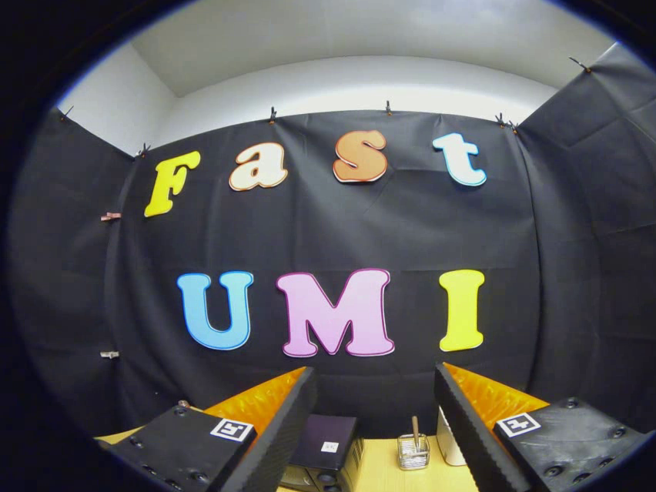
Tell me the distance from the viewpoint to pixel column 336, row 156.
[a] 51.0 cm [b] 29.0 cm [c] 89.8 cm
c
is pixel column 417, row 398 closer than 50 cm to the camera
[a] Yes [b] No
b
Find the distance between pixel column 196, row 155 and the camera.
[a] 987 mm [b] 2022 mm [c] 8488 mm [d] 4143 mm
a
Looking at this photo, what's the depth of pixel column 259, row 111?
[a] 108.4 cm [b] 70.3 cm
a
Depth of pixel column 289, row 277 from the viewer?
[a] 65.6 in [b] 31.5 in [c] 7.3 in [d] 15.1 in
b
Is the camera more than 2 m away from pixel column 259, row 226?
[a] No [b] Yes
a
